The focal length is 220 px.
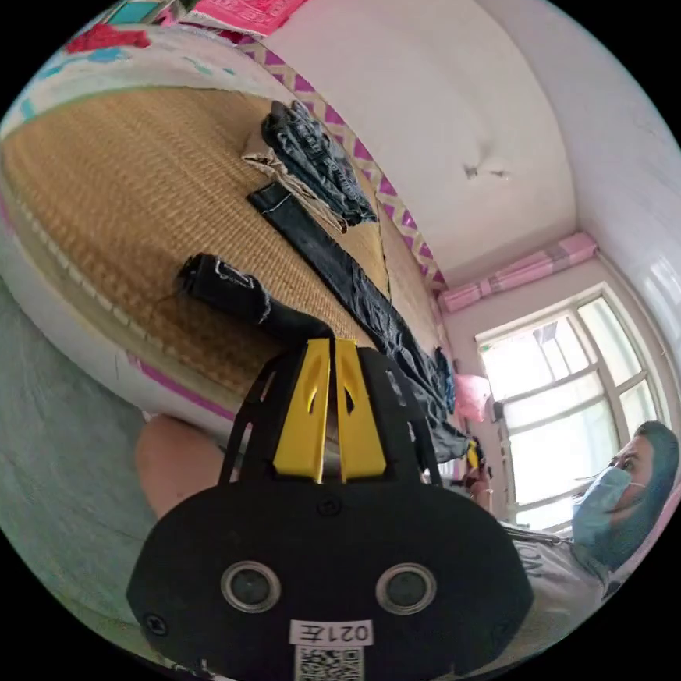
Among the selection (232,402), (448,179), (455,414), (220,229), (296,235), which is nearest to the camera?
(232,402)

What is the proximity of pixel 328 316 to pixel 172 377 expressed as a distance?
29.3 cm

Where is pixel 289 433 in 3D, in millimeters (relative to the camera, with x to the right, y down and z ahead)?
(-18, 33, 72)

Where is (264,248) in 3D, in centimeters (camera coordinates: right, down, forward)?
(-12.6, -15.2, 33.1)

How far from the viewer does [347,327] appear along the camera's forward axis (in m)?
0.468

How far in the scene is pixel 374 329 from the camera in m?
0.560

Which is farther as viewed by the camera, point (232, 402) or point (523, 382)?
point (523, 382)

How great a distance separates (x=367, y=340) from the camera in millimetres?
530

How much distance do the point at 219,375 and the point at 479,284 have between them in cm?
262.5

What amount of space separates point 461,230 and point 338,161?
200.1 cm

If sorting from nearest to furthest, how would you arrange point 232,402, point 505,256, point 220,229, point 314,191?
point 232,402
point 220,229
point 314,191
point 505,256

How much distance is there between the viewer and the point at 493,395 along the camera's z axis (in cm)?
170.6

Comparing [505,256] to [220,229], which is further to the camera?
[505,256]

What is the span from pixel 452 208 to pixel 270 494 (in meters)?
2.455

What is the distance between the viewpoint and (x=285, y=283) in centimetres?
34.9

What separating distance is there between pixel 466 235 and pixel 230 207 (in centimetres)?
244.4

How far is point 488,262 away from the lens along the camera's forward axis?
7.052ft

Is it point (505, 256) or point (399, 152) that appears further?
point (505, 256)

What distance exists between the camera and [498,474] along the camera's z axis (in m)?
1.304

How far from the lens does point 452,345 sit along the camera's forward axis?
2.150m

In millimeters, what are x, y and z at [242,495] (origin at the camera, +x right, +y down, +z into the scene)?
(-26, 42, 47)

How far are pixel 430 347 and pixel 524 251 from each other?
6.883 ft

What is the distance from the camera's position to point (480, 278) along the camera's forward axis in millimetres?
2211
